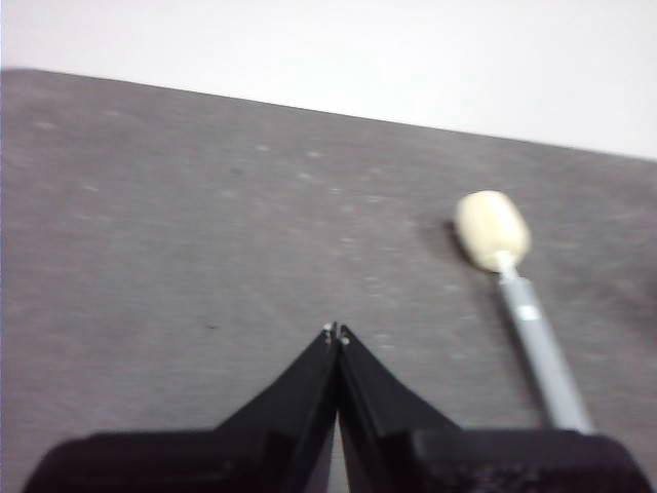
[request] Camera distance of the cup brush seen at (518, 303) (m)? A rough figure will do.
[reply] 0.36 metres, roughly.
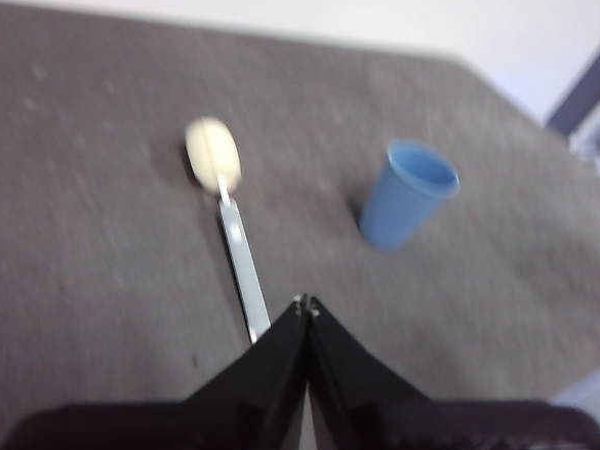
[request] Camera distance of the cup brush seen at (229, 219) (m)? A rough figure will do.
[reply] 0.47 metres, roughly.
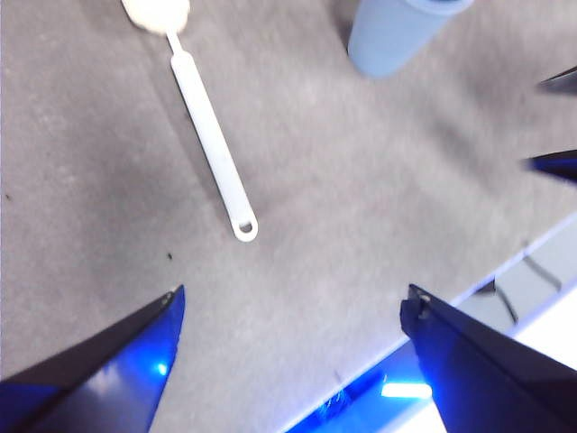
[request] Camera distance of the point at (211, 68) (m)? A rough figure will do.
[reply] 0.37 metres, roughly.
